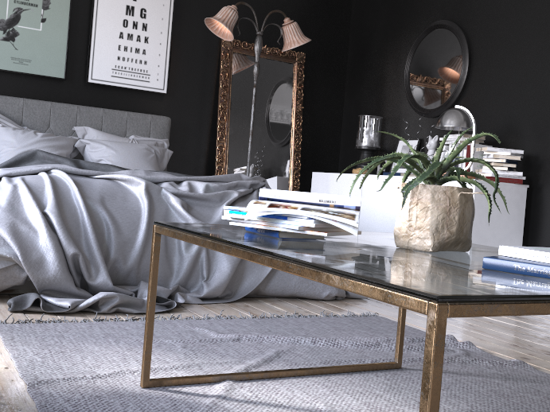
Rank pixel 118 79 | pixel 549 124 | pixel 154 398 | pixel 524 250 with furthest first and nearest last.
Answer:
pixel 118 79 → pixel 549 124 → pixel 154 398 → pixel 524 250

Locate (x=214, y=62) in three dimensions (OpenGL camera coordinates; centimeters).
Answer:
(-62, 148, -729)

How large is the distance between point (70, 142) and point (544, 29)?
13.3ft

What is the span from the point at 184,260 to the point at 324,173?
313 cm

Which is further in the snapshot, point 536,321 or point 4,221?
point 536,321

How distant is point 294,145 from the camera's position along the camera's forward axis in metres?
7.65

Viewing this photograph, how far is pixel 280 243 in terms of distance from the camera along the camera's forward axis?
6.19 ft

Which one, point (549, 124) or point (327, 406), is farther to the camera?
point (549, 124)

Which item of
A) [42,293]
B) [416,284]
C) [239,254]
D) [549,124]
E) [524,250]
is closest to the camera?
[416,284]

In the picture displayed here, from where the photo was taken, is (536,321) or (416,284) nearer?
(416,284)

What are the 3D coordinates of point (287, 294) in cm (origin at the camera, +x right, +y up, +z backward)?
(8, -56, -448)

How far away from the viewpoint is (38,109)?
638cm

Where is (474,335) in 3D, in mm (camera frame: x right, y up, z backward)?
(1079, -699, -3766)

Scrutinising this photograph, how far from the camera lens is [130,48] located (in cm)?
684

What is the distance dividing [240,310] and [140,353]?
1.19 meters

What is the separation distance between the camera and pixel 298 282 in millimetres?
4471

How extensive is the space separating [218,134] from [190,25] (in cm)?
113

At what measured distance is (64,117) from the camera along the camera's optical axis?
6485 mm

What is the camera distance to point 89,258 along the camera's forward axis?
388 cm

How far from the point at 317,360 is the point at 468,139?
52.8 inches

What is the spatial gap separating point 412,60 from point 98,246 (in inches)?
164

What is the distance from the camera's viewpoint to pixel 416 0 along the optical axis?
22.9ft

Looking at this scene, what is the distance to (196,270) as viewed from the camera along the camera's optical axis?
4246 millimetres
